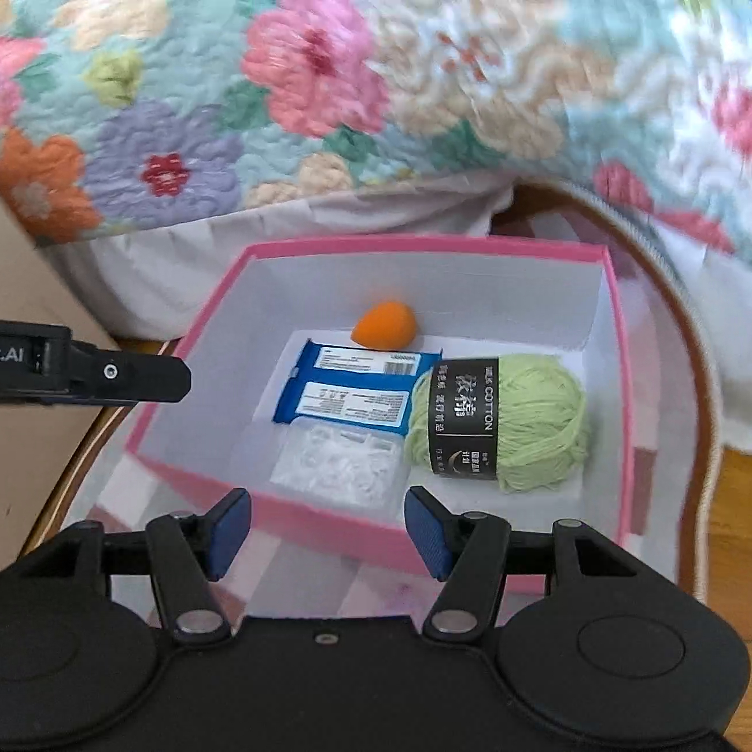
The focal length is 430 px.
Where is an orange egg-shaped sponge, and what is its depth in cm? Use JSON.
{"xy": [384, 333], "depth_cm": 33.0}
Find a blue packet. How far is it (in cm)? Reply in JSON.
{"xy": [351, 389], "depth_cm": 33.7}
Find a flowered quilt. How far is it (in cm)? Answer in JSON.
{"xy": [331, 116], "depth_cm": 29.5}
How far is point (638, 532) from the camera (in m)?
0.225
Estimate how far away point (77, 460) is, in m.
0.408
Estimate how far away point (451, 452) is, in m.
0.247
